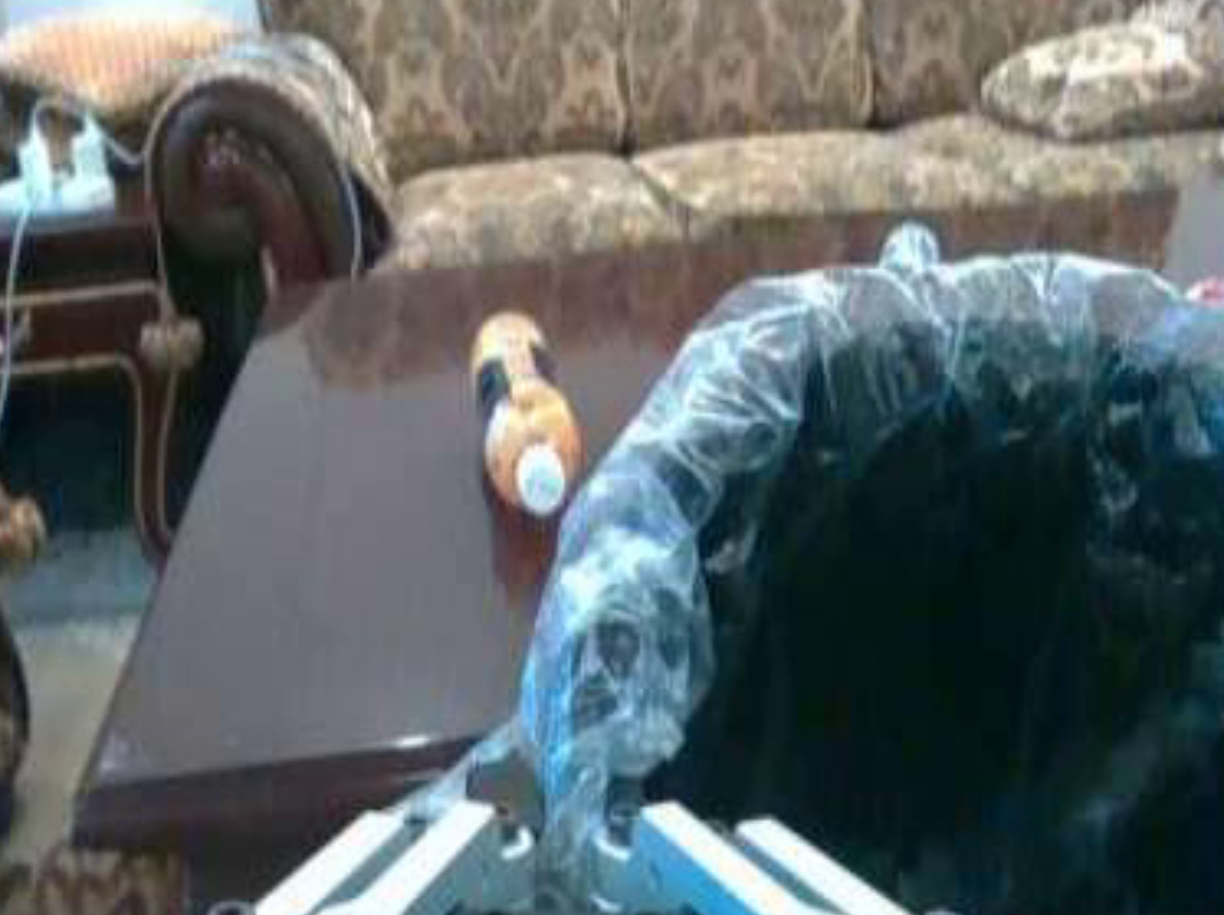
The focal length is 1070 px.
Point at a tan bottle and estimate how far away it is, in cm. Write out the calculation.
Position in the image: (529, 424)
Endpoints: (484, 421), (568, 407)
Span in the image = sqrt((568 - 484)**2 + (421 - 407)**2) = 85 px
Physical span ~ 5.9 cm
Distance from the camera = focal length * physical span / span in the image = 1070 * 5.9 / 85 = 74.3 cm
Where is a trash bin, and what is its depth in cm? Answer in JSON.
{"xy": [1097, 598], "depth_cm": 26.2}
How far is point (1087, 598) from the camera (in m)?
0.26
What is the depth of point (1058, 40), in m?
2.13
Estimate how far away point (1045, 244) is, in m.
1.23
